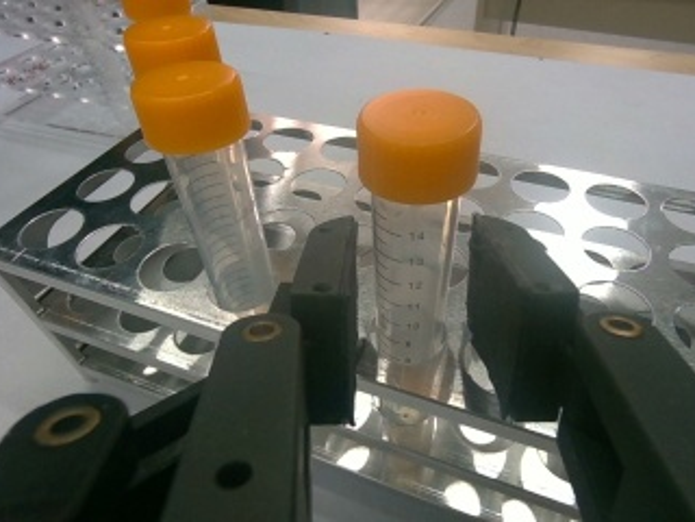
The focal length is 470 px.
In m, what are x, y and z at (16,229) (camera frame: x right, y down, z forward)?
(-0.104, -0.010, 0.155)

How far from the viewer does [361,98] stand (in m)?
0.357

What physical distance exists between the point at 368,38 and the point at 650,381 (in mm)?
445

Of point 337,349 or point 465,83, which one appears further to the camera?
point 465,83

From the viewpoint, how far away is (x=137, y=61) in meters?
0.111

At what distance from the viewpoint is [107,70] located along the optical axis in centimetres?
29.6

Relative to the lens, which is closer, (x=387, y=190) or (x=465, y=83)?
(x=387, y=190)

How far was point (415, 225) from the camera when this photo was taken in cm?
8.1

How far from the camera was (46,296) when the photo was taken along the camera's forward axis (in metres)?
0.167

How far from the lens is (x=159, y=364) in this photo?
15.3 cm

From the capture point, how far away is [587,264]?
0.120 meters

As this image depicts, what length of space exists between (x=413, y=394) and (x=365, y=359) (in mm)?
13

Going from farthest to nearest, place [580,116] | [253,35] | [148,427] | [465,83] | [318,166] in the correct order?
[253,35] > [465,83] > [580,116] > [318,166] > [148,427]

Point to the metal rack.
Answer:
[670, 235]

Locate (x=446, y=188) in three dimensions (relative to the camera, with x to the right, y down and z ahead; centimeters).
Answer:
(1.6, -1.2, 7.6)

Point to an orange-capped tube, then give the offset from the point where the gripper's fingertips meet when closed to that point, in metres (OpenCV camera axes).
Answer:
(415, 222), offset (-0.005, -0.015, -0.030)

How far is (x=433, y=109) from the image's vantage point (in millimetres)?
78

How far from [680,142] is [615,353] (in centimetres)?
30.2

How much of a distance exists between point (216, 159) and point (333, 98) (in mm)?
282
